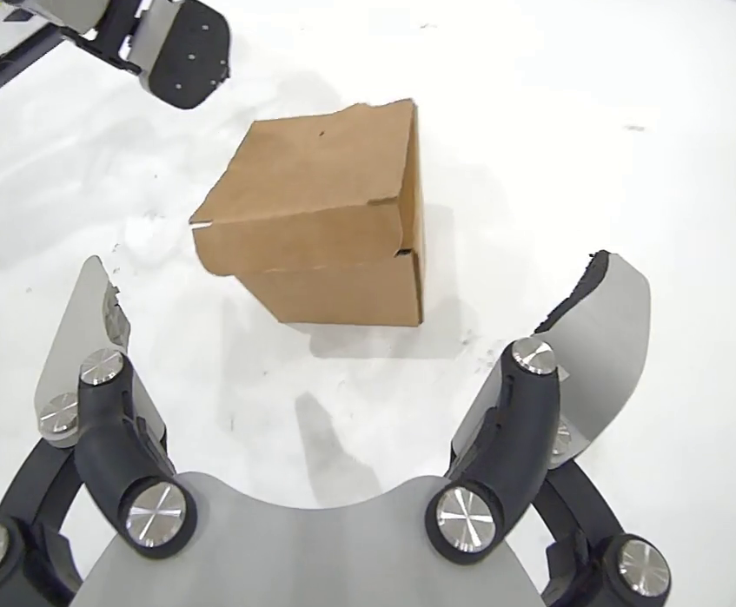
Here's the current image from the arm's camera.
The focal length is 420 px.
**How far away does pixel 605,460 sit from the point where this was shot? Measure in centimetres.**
Somewhere near 19.6 cm.

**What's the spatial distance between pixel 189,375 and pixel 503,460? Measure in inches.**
About 8.4 in, straight-line.

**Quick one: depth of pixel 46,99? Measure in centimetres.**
Close to 38.6 cm.

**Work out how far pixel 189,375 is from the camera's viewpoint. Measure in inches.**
Somewhere near 9.6 in.

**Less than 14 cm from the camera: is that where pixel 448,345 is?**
no

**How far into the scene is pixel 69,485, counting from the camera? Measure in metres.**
Its depth is about 0.079 m.

